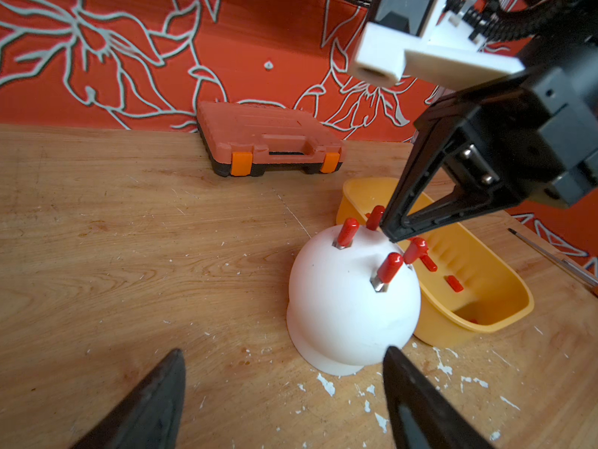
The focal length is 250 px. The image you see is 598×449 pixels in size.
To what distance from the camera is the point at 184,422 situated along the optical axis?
0.612ft

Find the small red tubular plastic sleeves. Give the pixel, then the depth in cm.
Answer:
(345, 232), 20.2 cm

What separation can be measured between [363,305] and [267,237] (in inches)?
7.38

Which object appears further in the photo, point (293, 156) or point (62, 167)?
point (293, 156)

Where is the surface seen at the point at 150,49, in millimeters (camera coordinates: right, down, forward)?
(-259, -283, 410)

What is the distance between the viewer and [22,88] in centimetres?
36.1

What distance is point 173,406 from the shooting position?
0.278 feet

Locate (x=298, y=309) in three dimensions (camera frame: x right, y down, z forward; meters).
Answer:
(-0.002, 0.069, 0.219)

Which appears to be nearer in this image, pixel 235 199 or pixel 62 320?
pixel 62 320

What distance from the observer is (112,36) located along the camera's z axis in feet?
1.235

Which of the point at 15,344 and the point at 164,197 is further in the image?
the point at 164,197

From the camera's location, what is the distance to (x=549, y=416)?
0.938 ft

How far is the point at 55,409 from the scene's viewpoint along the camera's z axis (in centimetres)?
16.9

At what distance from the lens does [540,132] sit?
0.421 feet

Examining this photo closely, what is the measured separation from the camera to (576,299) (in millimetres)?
458

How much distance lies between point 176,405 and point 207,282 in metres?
0.196

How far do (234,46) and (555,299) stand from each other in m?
0.696

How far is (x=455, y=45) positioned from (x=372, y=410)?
265mm
